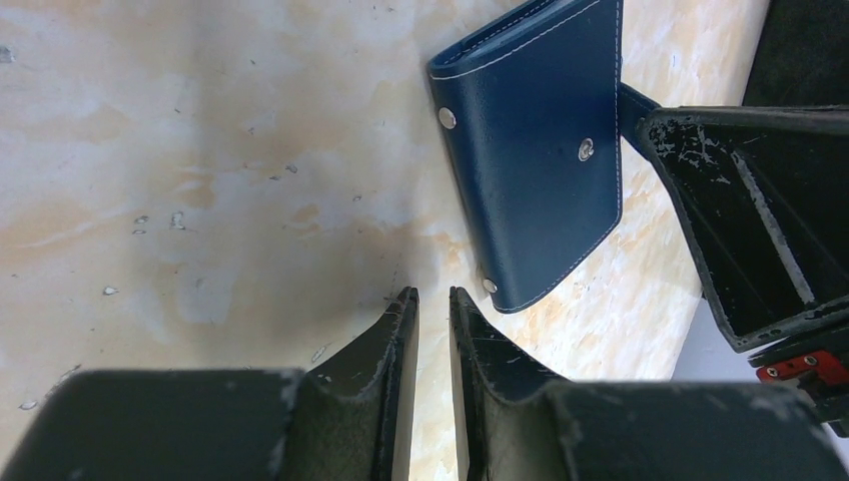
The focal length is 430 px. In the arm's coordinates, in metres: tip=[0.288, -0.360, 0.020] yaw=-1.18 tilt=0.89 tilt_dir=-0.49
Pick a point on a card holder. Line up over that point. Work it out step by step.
Card holder: pixel (526, 77)
Spot straight below the gripper: (416, 289)
Gap right in the picture ~ 0.028 m
Gap up in the picture ~ 0.072 m
Picture right, in the arm's axes = (cos(yaw), sin(yaw)) = (cos(-1.18), sin(-1.18)) = (0.381, -0.925)
Picture up, in the arm's axes = (-sin(yaw), cos(yaw)) = (0.925, 0.381)
Move = gap right * picture right + gap up * picture up = 0.028 * (0.381, -0.925) + 0.072 * (0.925, 0.381) = (0.077, 0.002) m
Target = tip + move = (0.288, -0.360) + (0.077, 0.002) = (0.365, -0.358) m
Distance to move = sqrt(0.077**2 + 0.002**2) = 0.077 m
Already lined up (within 0.02 m)? 0.077 >= 0.02, so no
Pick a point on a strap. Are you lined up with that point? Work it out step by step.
Strap: pixel (635, 104)
Spot straight below the gripper: (416, 289)
Gap right in the picture ~ 0.078 m
Gap up in the picture ~ 0.062 m
Picture right, in the arm's axes = (cos(yaw), sin(yaw)) = (cos(-1.18), sin(-1.18)) = (0.381, -0.925)
Picture up, in the arm's axes = (-sin(yaw), cos(yaw)) = (0.925, 0.381)
Move = gap right * picture right + gap up * picture up = 0.078 * (0.381, -0.925) + 0.062 * (0.925, 0.381) = (0.087, -0.049) m
Target = tip + move = (0.288, -0.360) + (0.087, -0.049) = (0.375, -0.409) m
Distance to move = sqrt(0.087**2 + (-0.049)**2) = 0.100 m
Lined up (within 0.02 m)? 0.100 >= 0.02, so no
